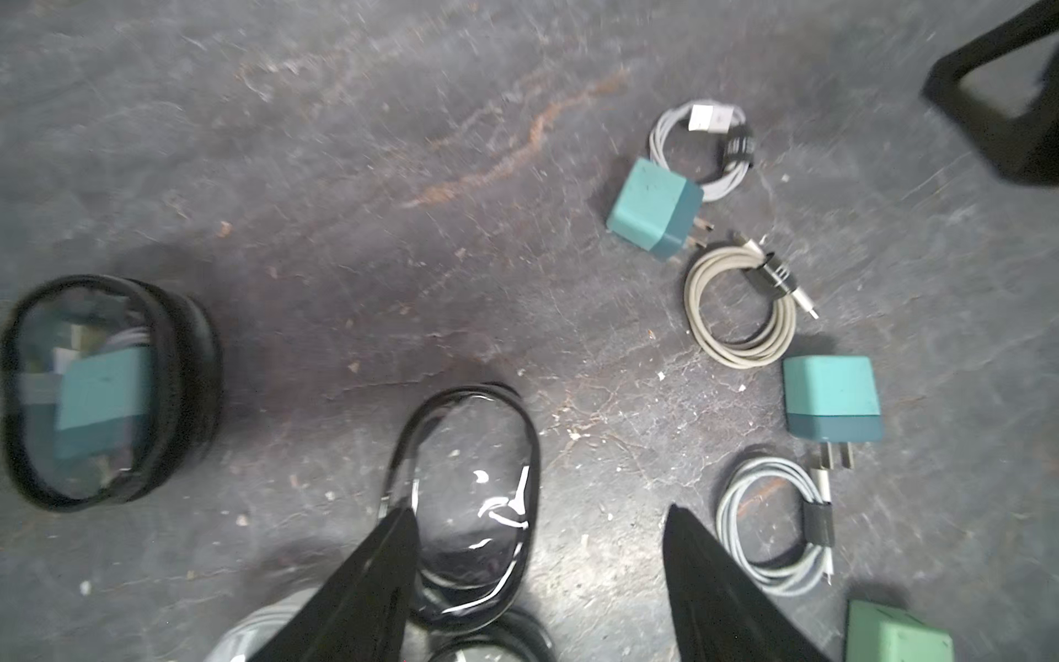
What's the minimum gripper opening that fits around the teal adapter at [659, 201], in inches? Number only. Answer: 1.8
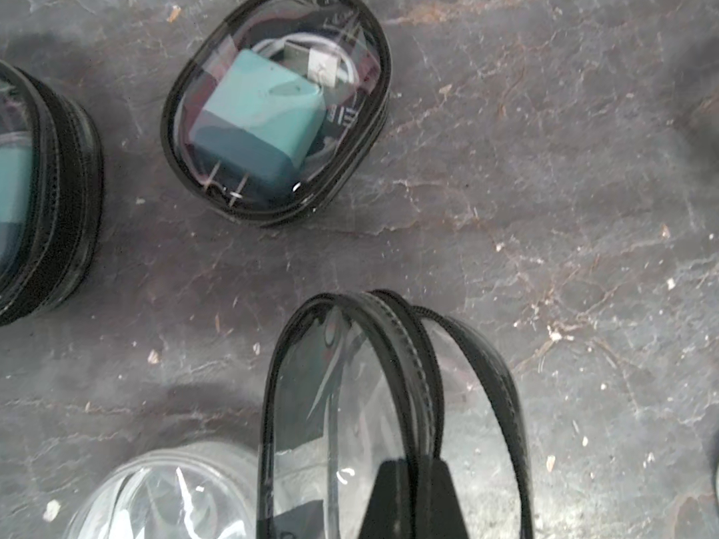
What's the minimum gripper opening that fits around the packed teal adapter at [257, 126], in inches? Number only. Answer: 1.8
